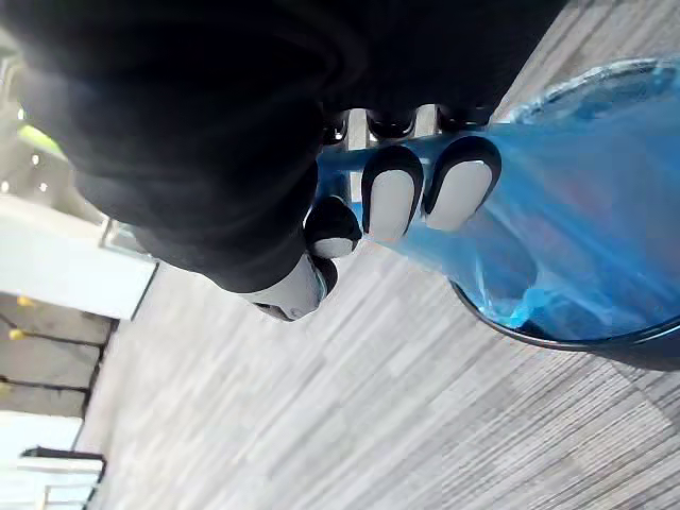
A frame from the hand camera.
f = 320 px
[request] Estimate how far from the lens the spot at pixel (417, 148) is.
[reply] The depth is 0.107m.
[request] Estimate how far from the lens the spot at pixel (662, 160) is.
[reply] The depth is 0.167m.
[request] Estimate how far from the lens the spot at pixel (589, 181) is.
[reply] The depth is 0.171m.
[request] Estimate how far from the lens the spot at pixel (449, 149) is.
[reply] The depth is 0.097m.
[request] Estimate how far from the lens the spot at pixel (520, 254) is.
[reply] The depth is 0.198m.
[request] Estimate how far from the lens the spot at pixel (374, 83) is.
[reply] The depth is 0.077m.
